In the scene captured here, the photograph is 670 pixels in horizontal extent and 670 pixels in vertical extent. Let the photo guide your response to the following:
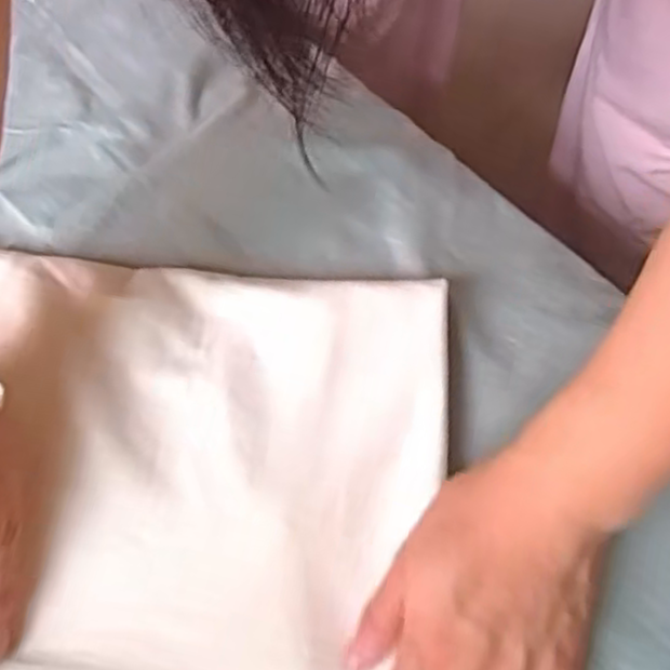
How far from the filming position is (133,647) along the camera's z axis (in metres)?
0.373

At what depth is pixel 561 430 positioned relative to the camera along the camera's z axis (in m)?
0.326

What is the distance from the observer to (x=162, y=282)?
444mm

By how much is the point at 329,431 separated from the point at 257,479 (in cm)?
4.1

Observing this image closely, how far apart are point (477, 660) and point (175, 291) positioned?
230 mm

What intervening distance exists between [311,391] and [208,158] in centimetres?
16.8

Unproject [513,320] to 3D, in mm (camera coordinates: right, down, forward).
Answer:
(99, -12, 456)

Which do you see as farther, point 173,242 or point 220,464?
point 173,242

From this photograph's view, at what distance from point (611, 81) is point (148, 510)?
449 millimetres

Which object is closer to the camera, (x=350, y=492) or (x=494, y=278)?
(x=350, y=492)

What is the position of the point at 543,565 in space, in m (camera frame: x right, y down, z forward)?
(0.083, 0.088, 0.342)

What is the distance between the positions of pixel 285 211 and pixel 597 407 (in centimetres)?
23.6

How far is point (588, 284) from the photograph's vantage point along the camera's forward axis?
18.86 inches

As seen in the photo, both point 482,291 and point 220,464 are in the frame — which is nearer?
point 220,464

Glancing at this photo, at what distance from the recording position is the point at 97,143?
0.493 metres

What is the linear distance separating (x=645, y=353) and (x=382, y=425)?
150 mm

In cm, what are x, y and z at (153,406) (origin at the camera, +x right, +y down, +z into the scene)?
(-9.2, 3.3, 41.7)

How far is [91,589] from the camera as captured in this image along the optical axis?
381 millimetres

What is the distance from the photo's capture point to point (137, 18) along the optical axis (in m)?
0.542

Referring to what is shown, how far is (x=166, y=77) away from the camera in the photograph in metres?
0.520

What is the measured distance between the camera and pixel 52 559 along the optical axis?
385mm
